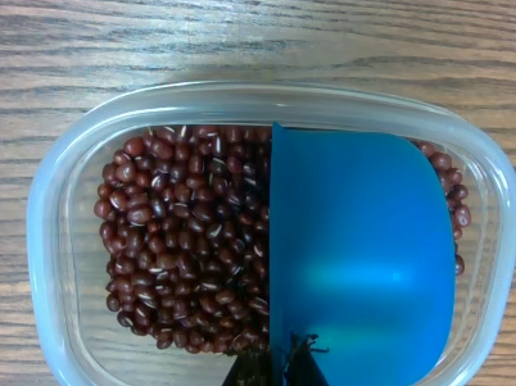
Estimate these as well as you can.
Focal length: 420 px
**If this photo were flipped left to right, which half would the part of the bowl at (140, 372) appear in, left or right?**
Right.

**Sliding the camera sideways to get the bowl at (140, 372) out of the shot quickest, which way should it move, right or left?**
Right.

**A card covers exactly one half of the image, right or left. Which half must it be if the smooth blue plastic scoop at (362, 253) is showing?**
Left.

